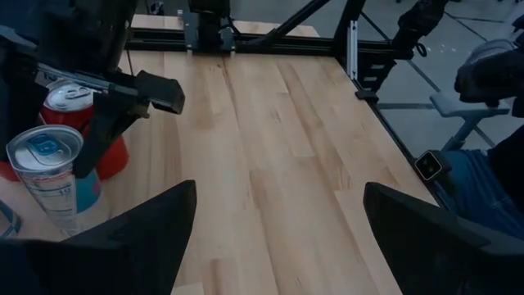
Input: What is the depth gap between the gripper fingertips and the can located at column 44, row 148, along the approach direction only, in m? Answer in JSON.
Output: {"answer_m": 0.103}
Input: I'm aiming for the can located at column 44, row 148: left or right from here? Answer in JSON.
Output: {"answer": "left"}
